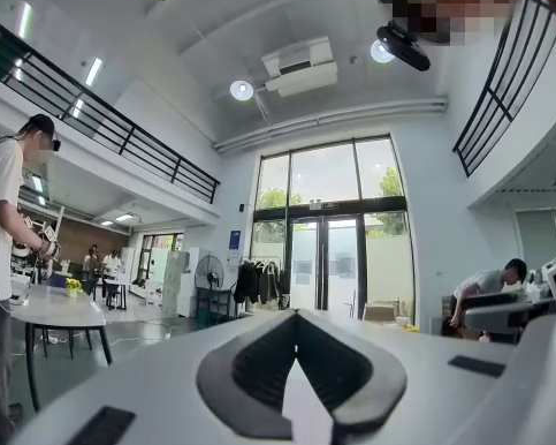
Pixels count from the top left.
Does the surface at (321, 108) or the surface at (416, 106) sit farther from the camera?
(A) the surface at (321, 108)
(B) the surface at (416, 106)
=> (A) the surface at (321, 108)
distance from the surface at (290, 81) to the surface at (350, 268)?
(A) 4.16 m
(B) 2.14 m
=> (A) 4.16 m
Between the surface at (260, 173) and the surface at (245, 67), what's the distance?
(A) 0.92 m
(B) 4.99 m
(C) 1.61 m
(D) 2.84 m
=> (D) 2.84 m
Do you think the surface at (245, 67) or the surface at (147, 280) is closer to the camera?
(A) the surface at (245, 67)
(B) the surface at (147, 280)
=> (A) the surface at (245, 67)
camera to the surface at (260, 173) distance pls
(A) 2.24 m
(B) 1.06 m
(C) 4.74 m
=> (C) 4.74 m
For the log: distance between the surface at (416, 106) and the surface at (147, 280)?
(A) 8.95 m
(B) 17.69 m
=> (A) 8.95 m
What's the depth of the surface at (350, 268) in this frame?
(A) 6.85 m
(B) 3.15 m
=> (B) 3.15 m
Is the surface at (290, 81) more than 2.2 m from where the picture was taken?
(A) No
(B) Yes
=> (B) Yes
